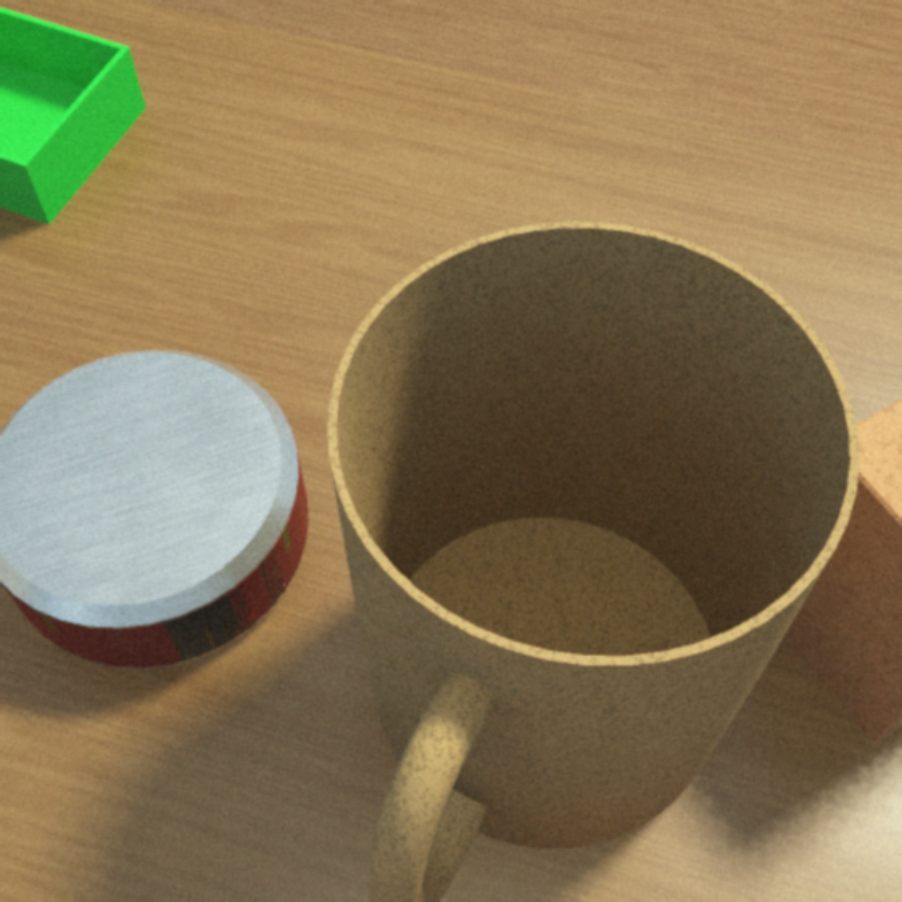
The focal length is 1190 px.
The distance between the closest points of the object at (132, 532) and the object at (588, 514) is 27 millimeters.
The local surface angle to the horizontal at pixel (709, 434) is 89°.
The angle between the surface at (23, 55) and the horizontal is 90°.
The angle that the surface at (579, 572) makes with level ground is 0°.
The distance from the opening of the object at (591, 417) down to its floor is 118 millimeters.
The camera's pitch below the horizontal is 58°.
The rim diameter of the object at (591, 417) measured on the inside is 92 millimeters.
